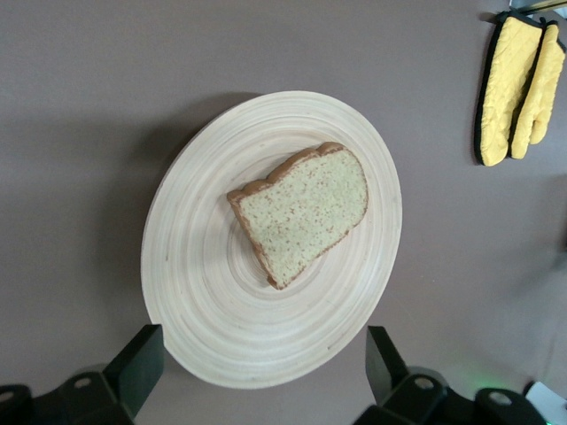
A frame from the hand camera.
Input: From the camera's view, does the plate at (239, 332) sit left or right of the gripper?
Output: left
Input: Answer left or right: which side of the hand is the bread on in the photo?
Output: right
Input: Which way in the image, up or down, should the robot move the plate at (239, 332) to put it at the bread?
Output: up
